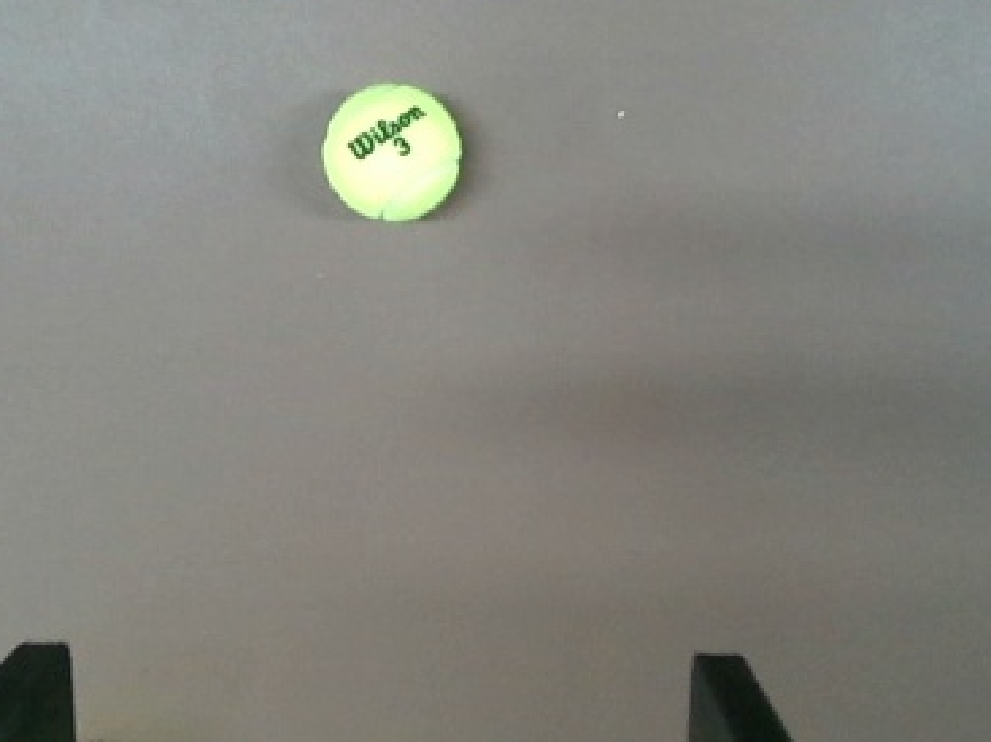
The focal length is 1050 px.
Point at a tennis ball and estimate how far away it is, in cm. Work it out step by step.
Pixel: (395, 149)
Endpoints: (322, 152), (460, 152)
Apparent span = 460 - 322 = 138 px
True span ≈ 6.8 cm
Depth = focal length * true span / apparent span = 1050 * 6.8 / 138 = 51.7 cm
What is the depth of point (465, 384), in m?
0.587
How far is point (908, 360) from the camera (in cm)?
58.5
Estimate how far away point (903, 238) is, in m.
0.572
